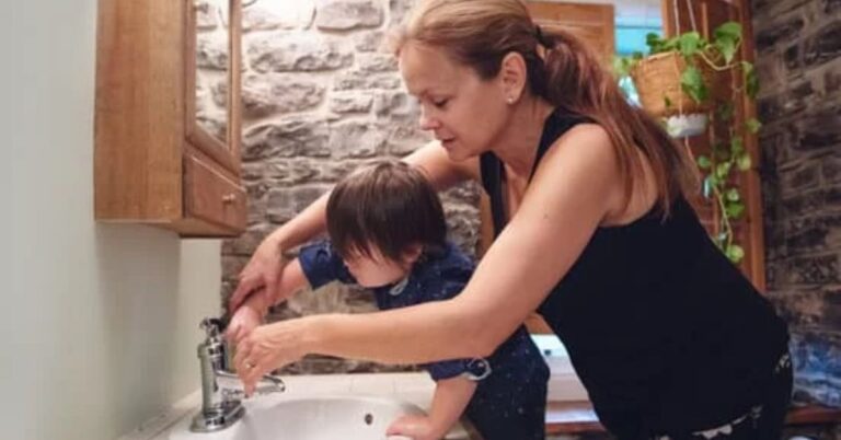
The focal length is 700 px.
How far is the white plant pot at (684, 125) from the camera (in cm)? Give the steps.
Edge pixels: (665, 126), (707, 121)
Physical size ≈ 12.2 cm
Apparent size = √((707 − 665)² + (126 − 121)²) = 42 px
Distance from the camera = focal length × physical size / apparent size = 700 × 12.2 / 42 = 203.3 cm
